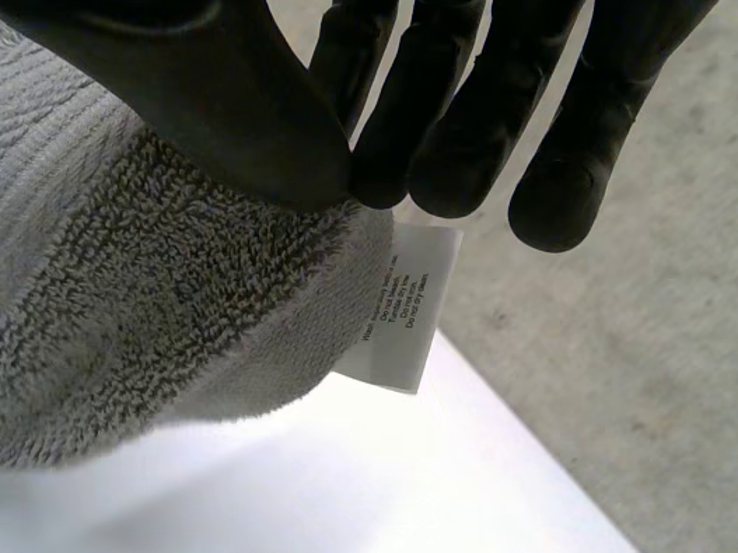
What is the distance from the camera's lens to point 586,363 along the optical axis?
0.67 m

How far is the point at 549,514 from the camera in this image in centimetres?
59.3

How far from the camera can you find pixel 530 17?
108mm

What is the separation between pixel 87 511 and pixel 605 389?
560 millimetres

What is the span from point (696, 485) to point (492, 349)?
27.3 centimetres

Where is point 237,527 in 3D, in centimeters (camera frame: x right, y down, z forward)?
(-8.6, 16.4, 36.8)

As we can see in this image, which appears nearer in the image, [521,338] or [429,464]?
[429,464]

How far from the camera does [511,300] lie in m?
0.71

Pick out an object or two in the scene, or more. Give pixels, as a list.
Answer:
- towel [114, 300]

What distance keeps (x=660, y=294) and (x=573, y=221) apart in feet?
1.96

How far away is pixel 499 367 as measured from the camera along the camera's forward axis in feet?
2.39

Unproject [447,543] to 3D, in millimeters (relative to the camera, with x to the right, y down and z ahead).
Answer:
(65, 220, 461)

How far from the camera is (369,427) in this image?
1.682 feet

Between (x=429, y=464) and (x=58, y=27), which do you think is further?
(x=429, y=464)

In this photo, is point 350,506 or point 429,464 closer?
point 350,506

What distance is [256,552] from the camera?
14.20 inches

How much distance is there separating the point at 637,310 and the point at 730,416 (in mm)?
146

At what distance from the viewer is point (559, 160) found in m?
0.10
